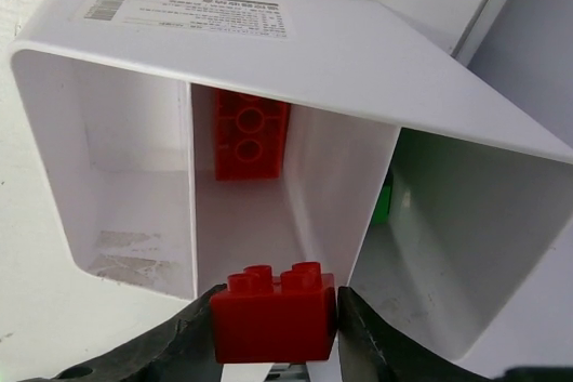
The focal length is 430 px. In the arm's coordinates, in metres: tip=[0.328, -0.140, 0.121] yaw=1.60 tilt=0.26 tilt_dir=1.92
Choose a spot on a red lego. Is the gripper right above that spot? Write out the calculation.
Red lego: at (251, 123)
Spot straight below the gripper: (282, 293)
Offset right in the image ~ 0.004 m
Offset up in the image ~ 0.017 m
Image right, in the arm's axes = (cos(yaw), sin(yaw)) = (cos(1.60), sin(1.60)) = (-0.029, 1.000)
Image up, in the arm's axes = (-sin(yaw), cos(yaw)) = (-1.000, -0.029)
Move = offset right * image right + offset up * image up = 0.004 * (-0.029, 1.000) + 0.017 * (-1.000, -0.029) = (-0.017, 0.004) m
Goal = tip + move = (0.328, -0.140) + (-0.017, 0.004) = (0.311, -0.136) m
Distance to move = sqrt((-0.017)**2 + 0.004**2) = 0.017 m
Lined up (within 0.02 m)? 0.017 < 0.02, so yes
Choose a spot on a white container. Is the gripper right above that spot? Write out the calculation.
White container: at (114, 87)
Spot straight below the gripper: (282, 293)
Offset right in the image ~ -0.053 m
Offset up in the image ~ 0.034 m
Image right, in the arm's axes = (cos(yaw), sin(yaw)) = (cos(1.60), sin(1.60)) = (-0.029, 1.000)
Image up, in the arm's axes = (-sin(yaw), cos(yaw)) = (-1.000, -0.029)
Move = offset right * image right + offset up * image up = -0.053 * (-0.029, 1.000) + 0.034 * (-1.000, -0.029) = (-0.032, -0.054) m
Goal = tip + move = (0.328, -0.140) + (-0.032, -0.054) = (0.296, -0.194) m
Distance to move = sqrt((-0.032)**2 + (-0.054)**2) = 0.063 m
Lined up (within 0.02 m)? 0.063 >= 0.02, so no
